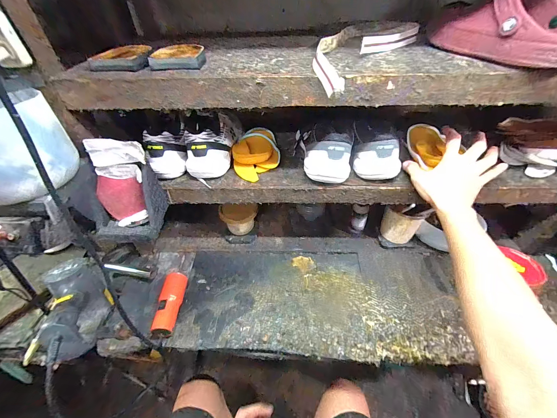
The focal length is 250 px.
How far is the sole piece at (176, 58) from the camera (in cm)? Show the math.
Edge pixels: (147, 58), (205, 56)
True size ≈ 9.1 cm
Size in pixels = √((205 − 147)² + (58 − 56)²) = 58 px
Depth = focal length × true size / size in pixels = 250 × 9.1 / 58 = 39.2 cm
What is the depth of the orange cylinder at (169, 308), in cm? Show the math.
Edge pixels: (179, 272), (158, 337)
True size ≈ 14.1 cm
Size in pixels = √((179 − 158)² + (337 − 272)²) = 68 px
Depth = focal length × true size / size in pixels = 250 × 14.1 / 68 = 51.8 cm
